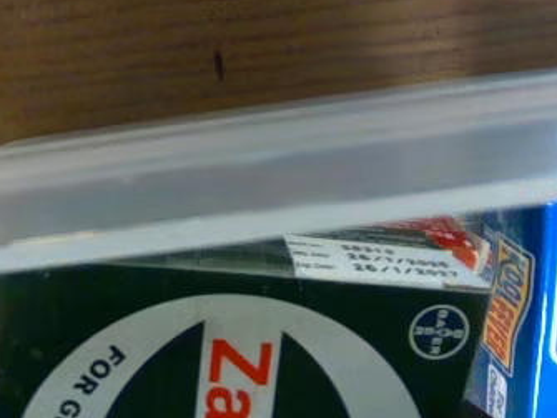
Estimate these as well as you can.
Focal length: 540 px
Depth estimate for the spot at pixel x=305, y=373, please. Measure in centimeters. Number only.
6.8
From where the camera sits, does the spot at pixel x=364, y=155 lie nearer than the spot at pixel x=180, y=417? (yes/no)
no
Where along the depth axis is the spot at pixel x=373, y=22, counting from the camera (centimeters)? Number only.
12.4
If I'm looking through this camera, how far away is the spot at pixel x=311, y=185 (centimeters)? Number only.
12.9
